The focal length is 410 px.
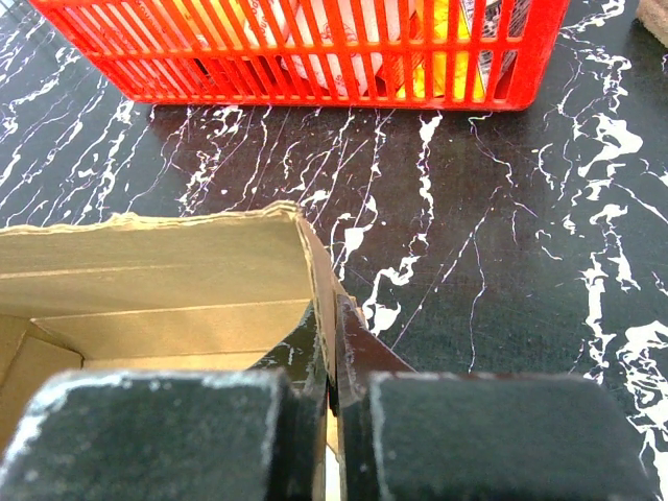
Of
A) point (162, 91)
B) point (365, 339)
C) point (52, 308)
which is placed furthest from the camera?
point (162, 91)

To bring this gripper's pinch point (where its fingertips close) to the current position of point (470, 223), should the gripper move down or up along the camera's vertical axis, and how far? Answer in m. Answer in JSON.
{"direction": "up", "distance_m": 0.039}

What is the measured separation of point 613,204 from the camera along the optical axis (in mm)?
248

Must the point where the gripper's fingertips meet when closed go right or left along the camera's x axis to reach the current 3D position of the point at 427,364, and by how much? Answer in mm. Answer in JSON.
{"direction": "right", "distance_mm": 51}

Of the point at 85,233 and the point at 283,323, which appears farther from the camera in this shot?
the point at 283,323

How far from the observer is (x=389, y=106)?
1.057 feet

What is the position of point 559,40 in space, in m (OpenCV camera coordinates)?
(0.181, -0.176, 0.331)

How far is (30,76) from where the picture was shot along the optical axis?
522 mm

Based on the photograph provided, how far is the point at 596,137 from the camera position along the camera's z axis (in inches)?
10.82

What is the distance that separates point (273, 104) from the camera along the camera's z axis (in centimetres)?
36.3

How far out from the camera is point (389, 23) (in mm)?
262

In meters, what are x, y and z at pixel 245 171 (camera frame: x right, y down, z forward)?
(-0.076, -0.069, 0.337)

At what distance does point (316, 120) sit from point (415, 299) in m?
0.187

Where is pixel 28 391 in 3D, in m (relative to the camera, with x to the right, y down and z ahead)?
(-0.167, 0.074, 0.218)

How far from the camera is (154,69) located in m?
0.354

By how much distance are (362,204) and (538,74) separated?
0.140 meters

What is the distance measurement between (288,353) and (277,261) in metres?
0.059

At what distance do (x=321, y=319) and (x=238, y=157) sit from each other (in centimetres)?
27.7

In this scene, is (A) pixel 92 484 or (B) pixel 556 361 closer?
(A) pixel 92 484

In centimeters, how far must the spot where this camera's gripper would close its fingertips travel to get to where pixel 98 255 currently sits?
8.4

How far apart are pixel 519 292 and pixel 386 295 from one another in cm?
7.6

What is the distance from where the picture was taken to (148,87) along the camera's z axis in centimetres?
38.1

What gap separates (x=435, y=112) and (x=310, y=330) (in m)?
0.266

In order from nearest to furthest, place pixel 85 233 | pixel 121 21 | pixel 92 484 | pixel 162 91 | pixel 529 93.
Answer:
pixel 92 484 < pixel 85 233 < pixel 529 93 < pixel 121 21 < pixel 162 91

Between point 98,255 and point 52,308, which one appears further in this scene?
point 52,308

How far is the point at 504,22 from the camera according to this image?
0.231 m

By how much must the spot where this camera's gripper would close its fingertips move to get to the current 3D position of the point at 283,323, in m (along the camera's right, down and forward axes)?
(-0.027, 0.016, 0.064)
